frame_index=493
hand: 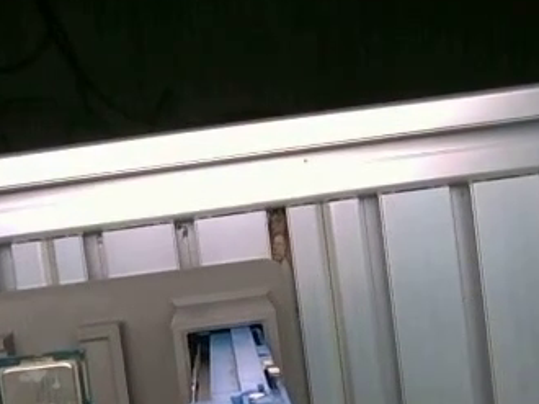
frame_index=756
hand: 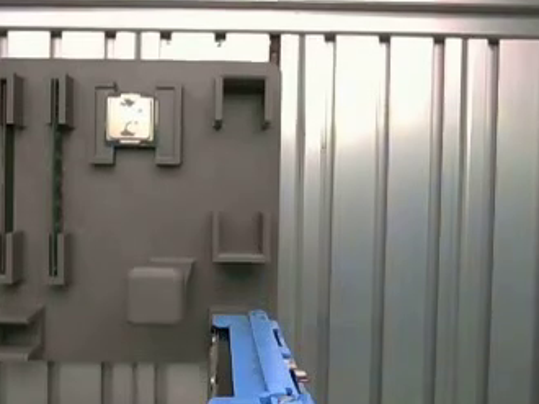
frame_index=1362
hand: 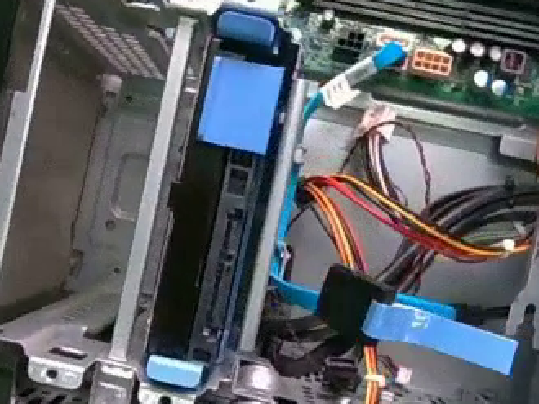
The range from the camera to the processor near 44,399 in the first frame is 10.0 inches.
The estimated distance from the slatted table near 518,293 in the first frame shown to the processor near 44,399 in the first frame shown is 8.1 inches.
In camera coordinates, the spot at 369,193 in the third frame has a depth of 11.2 inches.
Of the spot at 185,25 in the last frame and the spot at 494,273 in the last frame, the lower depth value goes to the spot at 185,25 in the last frame.
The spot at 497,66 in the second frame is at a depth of 19.3 inches.
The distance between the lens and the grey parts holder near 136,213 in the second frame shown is 18.2 inches.
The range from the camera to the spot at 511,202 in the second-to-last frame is 19.3 inches.
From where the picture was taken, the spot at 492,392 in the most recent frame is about 14.0 inches away.
